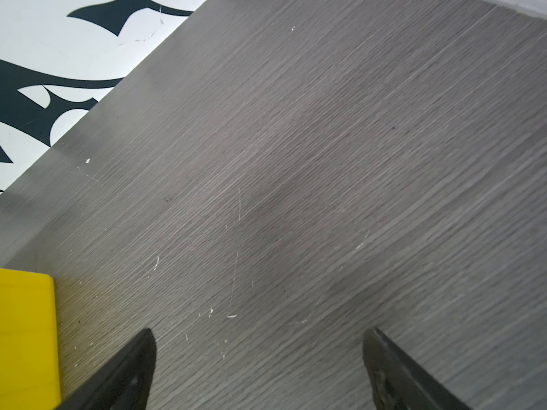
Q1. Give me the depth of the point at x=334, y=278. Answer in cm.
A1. 14.3

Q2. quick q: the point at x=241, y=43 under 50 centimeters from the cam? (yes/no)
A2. yes

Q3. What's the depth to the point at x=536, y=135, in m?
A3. 0.135

